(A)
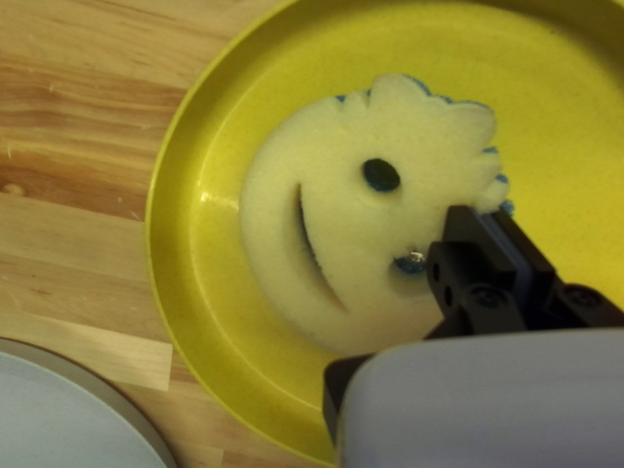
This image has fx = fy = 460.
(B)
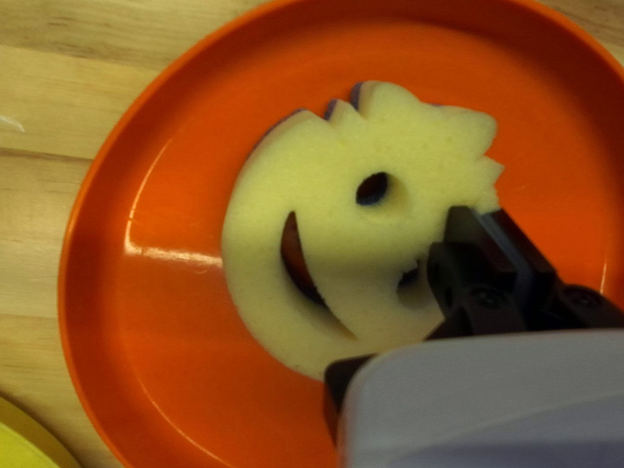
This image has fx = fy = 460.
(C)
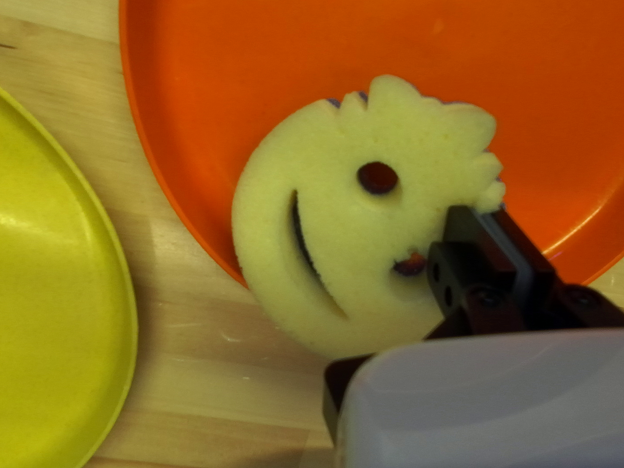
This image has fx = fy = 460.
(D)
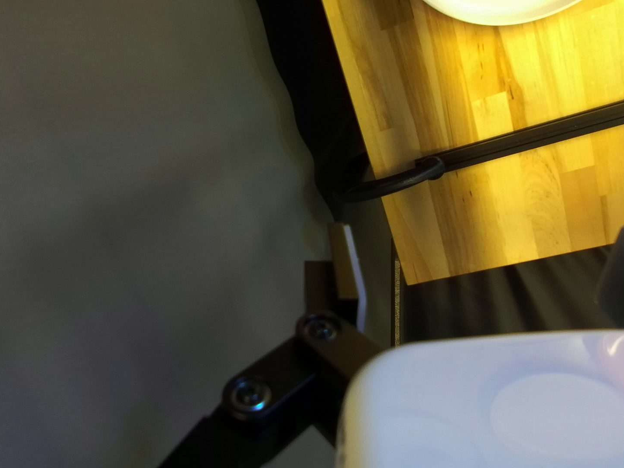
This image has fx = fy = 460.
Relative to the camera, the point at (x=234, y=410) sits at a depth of 91 millimetres.
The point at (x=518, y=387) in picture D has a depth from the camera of 73 millimetres.
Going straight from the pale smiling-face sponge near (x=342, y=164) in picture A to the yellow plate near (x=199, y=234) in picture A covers 95 millimetres.
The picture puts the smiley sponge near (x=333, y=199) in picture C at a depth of 162 millimetres.
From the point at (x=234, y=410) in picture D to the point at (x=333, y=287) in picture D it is 40 millimetres.
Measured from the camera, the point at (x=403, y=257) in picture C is 164 millimetres away.
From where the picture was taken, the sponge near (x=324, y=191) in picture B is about 158 millimetres away.
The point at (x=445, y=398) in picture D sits 71 millimetres from the camera.
